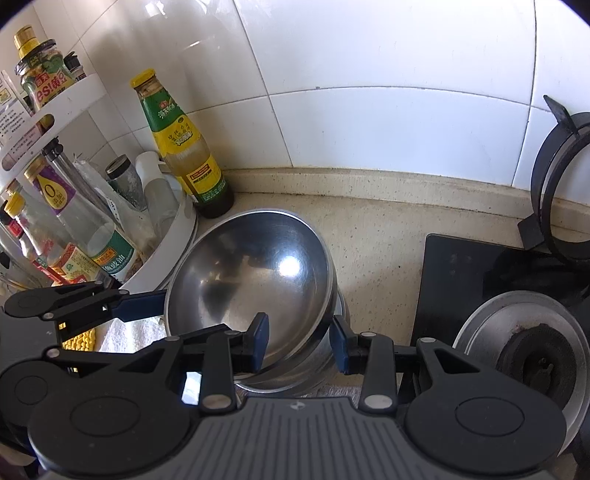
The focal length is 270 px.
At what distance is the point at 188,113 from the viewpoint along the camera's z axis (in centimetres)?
37.8

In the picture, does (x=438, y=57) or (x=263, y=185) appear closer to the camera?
(x=438, y=57)

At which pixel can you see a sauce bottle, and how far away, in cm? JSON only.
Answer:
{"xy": [181, 148], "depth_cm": 34.2}

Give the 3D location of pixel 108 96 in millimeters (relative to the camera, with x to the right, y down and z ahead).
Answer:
(-367, -312, 379)

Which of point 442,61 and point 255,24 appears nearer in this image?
point 442,61

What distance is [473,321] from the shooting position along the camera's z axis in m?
0.24

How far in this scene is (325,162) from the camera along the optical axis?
381mm

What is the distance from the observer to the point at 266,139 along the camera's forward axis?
0.38 m

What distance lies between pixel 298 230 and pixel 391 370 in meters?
0.11

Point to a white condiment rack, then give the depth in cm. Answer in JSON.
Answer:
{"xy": [173, 240], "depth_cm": 38.1}

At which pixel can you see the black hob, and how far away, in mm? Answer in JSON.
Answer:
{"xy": [465, 273], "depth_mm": 273}

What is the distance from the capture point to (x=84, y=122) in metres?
0.43

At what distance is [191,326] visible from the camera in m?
0.17

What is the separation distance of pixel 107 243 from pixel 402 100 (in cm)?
40.5

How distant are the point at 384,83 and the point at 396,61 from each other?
32 millimetres

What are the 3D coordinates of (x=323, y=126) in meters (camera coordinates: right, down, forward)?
(0.037, -0.169, 0.331)

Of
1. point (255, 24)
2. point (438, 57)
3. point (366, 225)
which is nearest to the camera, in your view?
point (438, 57)

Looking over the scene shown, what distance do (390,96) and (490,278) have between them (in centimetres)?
23.9

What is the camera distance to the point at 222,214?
1.488 ft

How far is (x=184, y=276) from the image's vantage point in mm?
176
